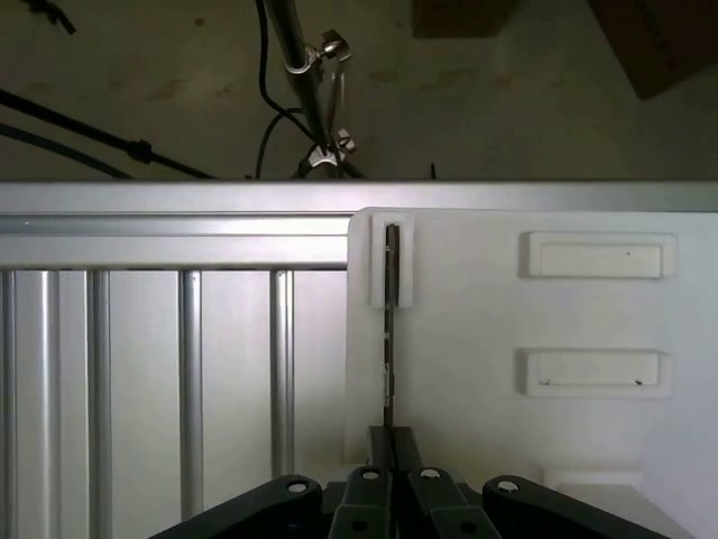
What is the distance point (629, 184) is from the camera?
18.8cm

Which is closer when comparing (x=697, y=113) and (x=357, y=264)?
(x=357, y=264)

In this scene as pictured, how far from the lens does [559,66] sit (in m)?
1.041

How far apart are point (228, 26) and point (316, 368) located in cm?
110.5

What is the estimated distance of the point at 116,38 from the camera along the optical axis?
1.046 meters

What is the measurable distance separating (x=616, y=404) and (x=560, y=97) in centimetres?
104.9

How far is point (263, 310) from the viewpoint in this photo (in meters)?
0.191

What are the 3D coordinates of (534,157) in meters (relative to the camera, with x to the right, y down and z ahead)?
(0.412, -0.273, 1.027)

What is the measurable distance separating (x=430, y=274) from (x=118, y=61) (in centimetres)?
117.1

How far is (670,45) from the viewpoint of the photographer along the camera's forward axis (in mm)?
915

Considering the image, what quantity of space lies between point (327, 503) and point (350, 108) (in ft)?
3.379

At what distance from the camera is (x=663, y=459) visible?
17.9cm

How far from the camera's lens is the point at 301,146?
103.1 cm

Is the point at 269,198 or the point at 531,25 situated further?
the point at 531,25

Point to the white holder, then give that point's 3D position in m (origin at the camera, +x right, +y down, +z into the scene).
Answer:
(505,326), at (0.060, 0.021, 0.180)

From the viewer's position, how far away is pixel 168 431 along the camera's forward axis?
0.191 metres

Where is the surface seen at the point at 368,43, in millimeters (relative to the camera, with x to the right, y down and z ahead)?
(25, -548, 1040)

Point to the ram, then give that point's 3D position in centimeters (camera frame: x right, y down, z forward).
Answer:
(390, 337), at (1.3, 2.5, 17.7)
